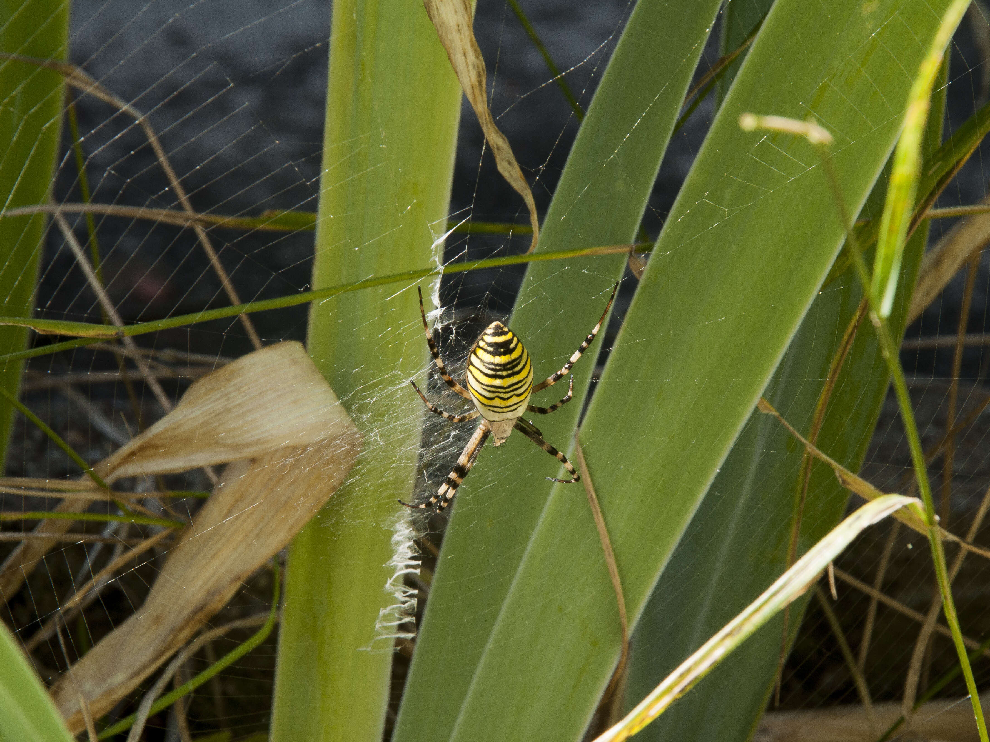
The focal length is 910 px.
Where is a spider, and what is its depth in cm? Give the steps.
Position in the image: (498, 397)
Endpoints: (422, 509), (617, 282)
Size in pixels = √((617 − 422)² + (509 − 282)²) = 299 px
Real size ≈ 4.0 cm
Depth = focal length × real size ÷ size in pixels = 910 × 4.0 ÷ 299 = 12.2 cm
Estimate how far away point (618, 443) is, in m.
0.083
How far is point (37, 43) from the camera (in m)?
0.095
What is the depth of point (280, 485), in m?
0.085
